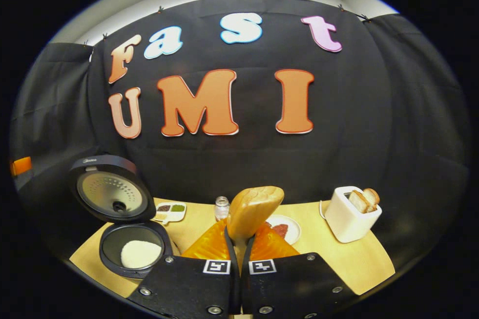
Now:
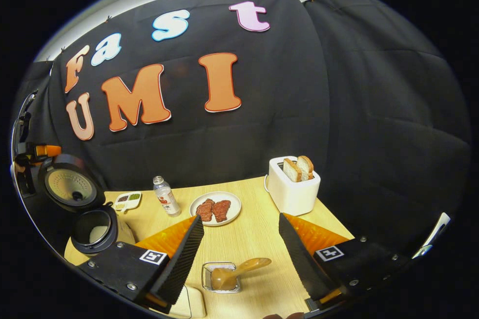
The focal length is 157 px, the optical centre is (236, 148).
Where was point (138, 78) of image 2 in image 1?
[205, 82]
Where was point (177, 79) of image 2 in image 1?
[249, 90]
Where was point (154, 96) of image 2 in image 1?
[221, 105]
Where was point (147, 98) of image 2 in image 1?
[213, 107]
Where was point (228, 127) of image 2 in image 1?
[296, 149]
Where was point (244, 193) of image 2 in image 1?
[300, 218]
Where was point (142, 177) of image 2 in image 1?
[189, 189]
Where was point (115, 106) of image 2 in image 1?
[173, 108]
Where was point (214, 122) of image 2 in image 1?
[281, 143]
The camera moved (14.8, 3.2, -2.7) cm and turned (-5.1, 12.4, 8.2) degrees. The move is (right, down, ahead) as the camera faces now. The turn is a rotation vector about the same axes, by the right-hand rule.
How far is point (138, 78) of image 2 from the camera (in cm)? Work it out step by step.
Same point in image 1: (205, 82)
Lens distortion: too large to triangulate
Depth ≈ 54.4 cm
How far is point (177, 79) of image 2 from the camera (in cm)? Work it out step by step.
Same point in image 1: (249, 90)
Lens distortion: too large to triangulate
Depth ≈ 59.5 cm
